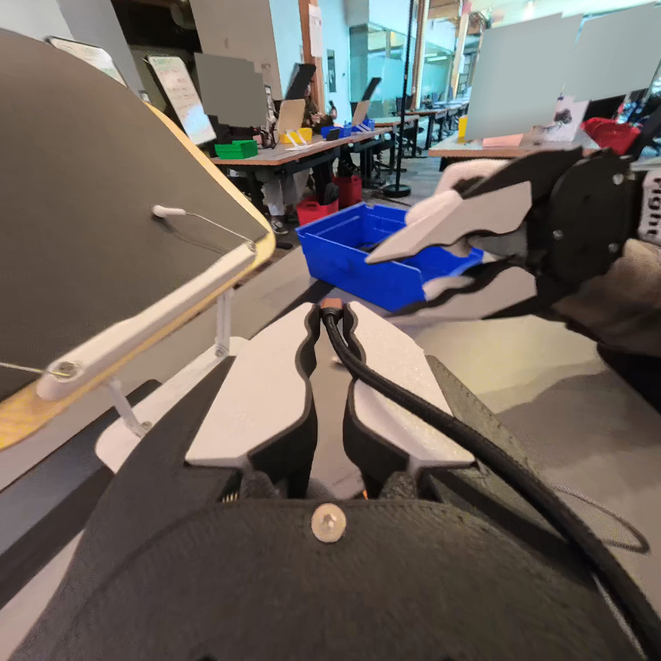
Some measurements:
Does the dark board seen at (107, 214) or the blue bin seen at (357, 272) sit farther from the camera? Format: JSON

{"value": "blue bin"}

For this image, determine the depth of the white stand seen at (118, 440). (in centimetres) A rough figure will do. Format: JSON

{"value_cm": 33}

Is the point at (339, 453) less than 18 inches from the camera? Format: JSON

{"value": true}

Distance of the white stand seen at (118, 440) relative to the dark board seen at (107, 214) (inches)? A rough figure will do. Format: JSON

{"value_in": 10}

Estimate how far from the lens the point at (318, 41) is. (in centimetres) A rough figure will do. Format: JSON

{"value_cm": 351}

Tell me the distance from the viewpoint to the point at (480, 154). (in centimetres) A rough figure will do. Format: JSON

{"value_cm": 143}

